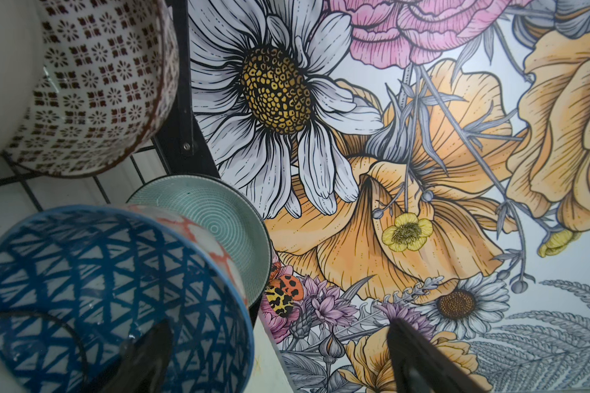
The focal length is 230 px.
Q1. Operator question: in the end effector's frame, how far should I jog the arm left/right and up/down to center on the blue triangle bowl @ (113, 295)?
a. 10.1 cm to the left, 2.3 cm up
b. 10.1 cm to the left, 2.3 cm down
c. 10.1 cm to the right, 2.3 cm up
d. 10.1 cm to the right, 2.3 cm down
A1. b

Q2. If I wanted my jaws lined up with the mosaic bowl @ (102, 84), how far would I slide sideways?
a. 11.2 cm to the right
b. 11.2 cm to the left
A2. b

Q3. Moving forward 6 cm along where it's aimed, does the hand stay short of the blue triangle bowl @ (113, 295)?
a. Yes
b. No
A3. b

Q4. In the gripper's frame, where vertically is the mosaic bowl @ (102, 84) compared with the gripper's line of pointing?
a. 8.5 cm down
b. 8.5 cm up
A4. b

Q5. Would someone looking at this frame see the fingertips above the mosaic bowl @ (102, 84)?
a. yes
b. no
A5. b

